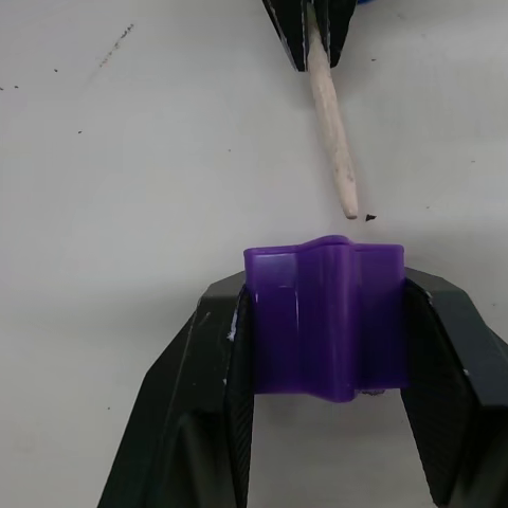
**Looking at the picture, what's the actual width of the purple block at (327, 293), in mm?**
Best guess: 29 mm.

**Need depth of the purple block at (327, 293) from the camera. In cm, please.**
8 cm, roughly.

